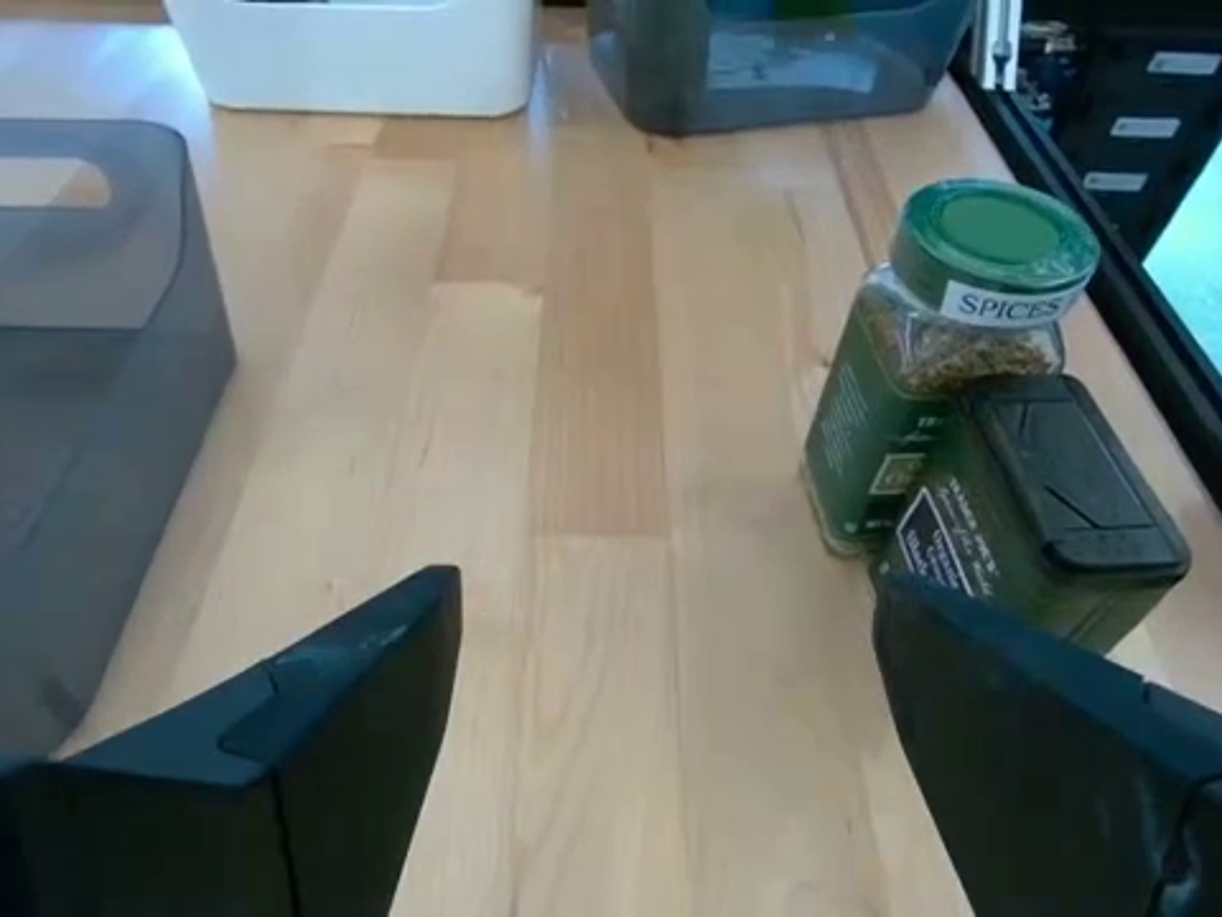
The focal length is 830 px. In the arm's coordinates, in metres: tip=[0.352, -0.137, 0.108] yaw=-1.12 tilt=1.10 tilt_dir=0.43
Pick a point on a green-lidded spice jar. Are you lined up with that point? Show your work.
Green-lidded spice jar: pixel (940, 357)
Going straight down, the gripper lands at: (600, 891)
Error right in the image: about 0.078 m
Error up in the image: about 0.095 m
Image right, in the arm's axes = (cos(yaw), sin(yaw)) = (cos(-1.12), sin(-1.12)) = (0.436, -0.900)
Image up, in the arm's axes = (-sin(yaw), cos(yaw)) = (0.900, 0.436)
Move = error right * image right + error up * image up = 0.078 * (0.436, -0.900) + 0.095 * (0.900, 0.436) = (0.120, -0.029) m
New position = tip + move = (0.352, -0.137) + (0.120, -0.029) = (0.472, -0.166) m
Length of the move = sqrt(0.120^2 + (-0.029)^2) = 0.123 m
Lined up (within 0.02 m)? 0.123 >= 0.02, so no
